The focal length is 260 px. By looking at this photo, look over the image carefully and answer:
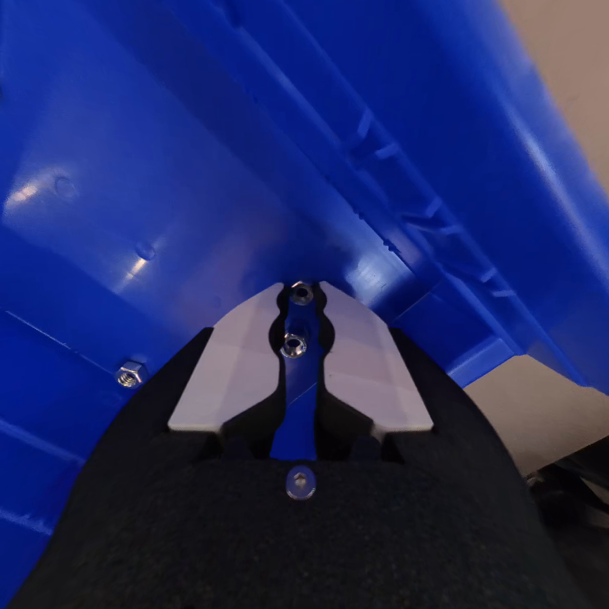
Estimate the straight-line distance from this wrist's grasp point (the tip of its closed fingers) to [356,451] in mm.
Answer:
97

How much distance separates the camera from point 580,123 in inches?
4.48

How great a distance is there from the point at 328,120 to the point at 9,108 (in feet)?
0.488

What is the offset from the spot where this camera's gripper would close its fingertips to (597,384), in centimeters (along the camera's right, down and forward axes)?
(8.1, 3.2, -7.3)

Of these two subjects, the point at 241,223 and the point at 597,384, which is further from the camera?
the point at 241,223

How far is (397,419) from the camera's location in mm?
64

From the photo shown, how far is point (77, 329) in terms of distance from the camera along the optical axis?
15.9 cm

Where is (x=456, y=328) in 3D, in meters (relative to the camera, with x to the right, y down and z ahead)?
(0.070, 0.011, 0.118)

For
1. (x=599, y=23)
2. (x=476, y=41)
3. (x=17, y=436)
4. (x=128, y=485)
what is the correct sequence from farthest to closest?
1. (x=17, y=436)
2. (x=599, y=23)
3. (x=128, y=485)
4. (x=476, y=41)

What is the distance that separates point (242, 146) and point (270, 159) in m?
0.014

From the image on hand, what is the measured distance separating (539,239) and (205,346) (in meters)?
0.088

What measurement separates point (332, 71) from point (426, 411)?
7.8 cm

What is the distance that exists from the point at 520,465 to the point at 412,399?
22.8 cm

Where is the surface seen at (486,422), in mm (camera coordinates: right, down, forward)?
(45, 29, 64)

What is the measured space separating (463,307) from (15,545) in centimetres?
21.4

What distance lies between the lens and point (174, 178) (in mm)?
124

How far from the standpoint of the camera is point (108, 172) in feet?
0.403

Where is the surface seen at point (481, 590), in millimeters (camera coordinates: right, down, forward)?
(26, 42, 37)

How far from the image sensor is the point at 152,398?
0.226ft

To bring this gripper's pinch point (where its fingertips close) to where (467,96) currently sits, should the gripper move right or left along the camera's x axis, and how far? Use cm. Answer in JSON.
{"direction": "right", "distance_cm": 2.1}

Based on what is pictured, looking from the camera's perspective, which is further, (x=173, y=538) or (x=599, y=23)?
(x=599, y=23)

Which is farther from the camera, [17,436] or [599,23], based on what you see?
[17,436]

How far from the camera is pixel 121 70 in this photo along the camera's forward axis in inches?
4.22

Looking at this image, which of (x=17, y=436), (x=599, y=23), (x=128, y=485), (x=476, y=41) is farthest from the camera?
(x=17, y=436)

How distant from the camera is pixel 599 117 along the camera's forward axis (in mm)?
113

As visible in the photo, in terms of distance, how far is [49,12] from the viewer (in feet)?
0.328

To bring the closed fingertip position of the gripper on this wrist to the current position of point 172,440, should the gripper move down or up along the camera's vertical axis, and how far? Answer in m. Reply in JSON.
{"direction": "down", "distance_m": 0.041}
